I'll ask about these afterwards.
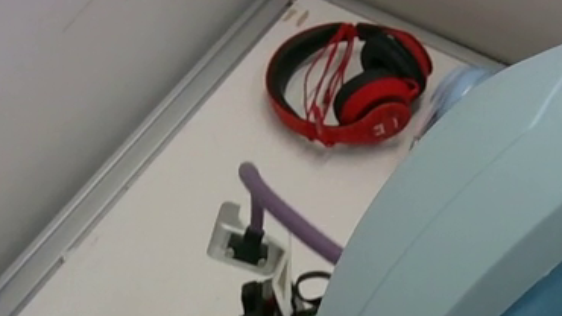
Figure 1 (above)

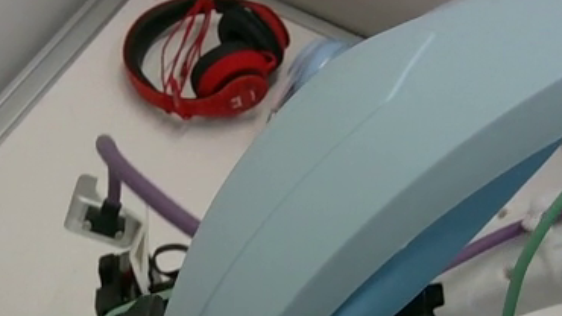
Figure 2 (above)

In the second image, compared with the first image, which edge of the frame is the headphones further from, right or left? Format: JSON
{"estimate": "right"}
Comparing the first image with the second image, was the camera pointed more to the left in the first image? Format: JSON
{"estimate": "yes"}
